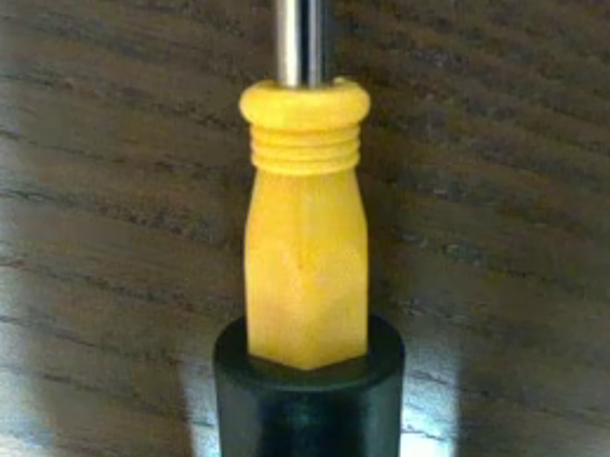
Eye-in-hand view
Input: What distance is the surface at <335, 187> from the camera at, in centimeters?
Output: approximately 6.5 centimeters
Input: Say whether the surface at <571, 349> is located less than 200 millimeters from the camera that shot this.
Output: yes
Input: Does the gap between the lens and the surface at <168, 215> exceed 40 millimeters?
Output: yes
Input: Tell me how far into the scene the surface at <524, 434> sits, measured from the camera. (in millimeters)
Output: approximately 86 millimeters
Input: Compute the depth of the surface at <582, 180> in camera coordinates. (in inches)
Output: approximately 3.0 inches
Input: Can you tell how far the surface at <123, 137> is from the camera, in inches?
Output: approximately 3.0 inches
